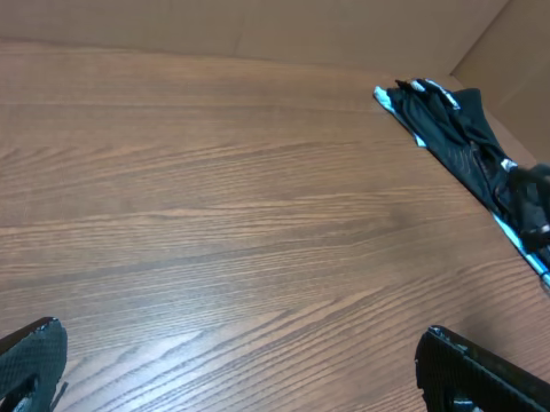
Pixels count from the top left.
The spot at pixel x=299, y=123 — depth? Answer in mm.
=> I'd estimate 698 mm.
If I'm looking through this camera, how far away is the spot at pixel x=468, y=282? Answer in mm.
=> Maybe 587 mm.
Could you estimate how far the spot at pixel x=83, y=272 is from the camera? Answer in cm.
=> About 38.7 cm.
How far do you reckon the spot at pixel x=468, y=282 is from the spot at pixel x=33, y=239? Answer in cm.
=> ~59.8 cm
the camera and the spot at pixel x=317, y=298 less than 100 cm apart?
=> yes
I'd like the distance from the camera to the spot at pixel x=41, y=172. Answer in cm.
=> Roughly 44.4 cm.
